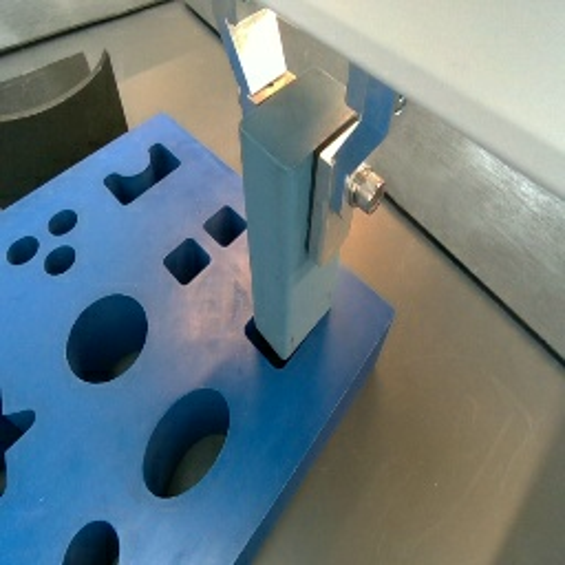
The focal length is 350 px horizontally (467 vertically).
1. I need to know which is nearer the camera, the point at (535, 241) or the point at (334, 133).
the point at (334, 133)
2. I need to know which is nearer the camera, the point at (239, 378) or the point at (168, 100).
the point at (239, 378)
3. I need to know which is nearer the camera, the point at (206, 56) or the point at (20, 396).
the point at (20, 396)
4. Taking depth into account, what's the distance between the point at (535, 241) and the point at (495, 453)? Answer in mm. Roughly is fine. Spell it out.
one hundred twenty-four millimetres
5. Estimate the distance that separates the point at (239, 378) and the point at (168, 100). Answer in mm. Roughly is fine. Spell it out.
two hundred ninety-nine millimetres
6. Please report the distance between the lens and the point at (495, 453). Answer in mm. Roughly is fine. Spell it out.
two hundred fifteen millimetres
